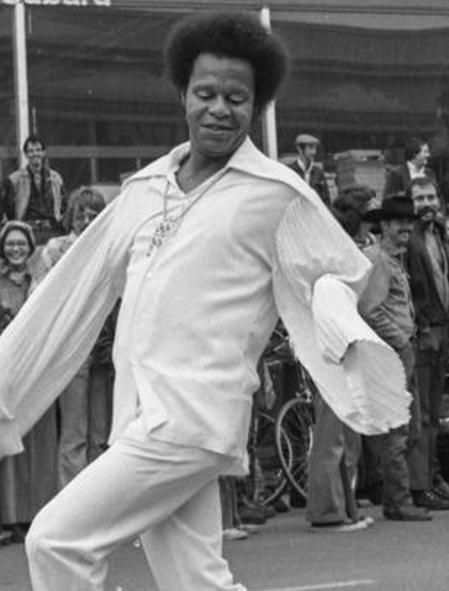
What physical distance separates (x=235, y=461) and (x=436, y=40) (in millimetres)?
13585

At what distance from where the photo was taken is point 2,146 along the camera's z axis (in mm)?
16329

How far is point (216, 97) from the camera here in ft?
17.6

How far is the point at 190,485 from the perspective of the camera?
17.2 feet

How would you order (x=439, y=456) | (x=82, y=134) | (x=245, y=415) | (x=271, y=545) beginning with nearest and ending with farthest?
(x=245, y=415)
(x=271, y=545)
(x=439, y=456)
(x=82, y=134)

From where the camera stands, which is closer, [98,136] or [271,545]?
[271,545]

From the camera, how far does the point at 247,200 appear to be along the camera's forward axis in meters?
5.28

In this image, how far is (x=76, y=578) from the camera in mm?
5121

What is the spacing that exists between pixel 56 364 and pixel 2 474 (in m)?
5.84

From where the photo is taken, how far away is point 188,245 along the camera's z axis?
207 inches

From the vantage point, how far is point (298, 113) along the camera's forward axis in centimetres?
1756

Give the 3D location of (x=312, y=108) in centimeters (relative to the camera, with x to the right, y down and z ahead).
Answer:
(82, -173, 1759)

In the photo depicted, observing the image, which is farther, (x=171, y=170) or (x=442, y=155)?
(x=442, y=155)

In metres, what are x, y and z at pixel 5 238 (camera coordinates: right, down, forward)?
(-1.33, -0.34, 11.51)

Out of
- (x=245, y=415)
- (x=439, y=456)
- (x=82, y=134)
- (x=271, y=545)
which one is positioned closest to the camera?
(x=245, y=415)

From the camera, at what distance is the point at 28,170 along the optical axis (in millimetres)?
15505

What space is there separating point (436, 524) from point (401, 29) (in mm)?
7874

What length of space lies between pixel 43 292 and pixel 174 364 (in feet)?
1.50

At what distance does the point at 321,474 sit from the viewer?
1126 cm

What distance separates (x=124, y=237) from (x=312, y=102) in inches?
487

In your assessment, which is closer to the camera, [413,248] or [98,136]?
[413,248]

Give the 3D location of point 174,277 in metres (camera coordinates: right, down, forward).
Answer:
(-0.14, -0.05, 5.23)

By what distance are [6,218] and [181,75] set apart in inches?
397
